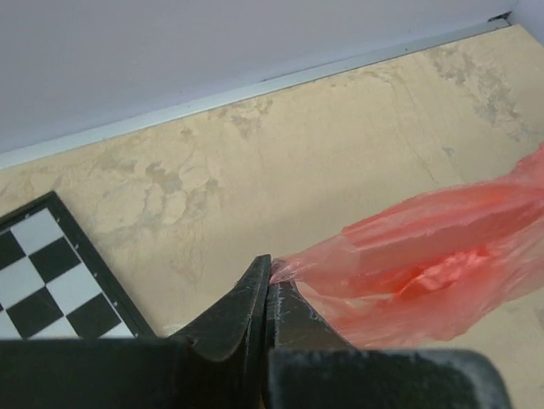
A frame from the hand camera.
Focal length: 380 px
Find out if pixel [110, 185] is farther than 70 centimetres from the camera No.
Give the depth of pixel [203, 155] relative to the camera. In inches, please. 18.5 inches.
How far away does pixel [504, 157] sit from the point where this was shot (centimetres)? 52.9 centimetres.
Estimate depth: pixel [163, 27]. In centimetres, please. 41.9 centimetres.
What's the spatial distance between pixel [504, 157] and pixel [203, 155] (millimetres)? 420 millimetres.
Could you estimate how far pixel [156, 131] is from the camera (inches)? 18.8 inches.
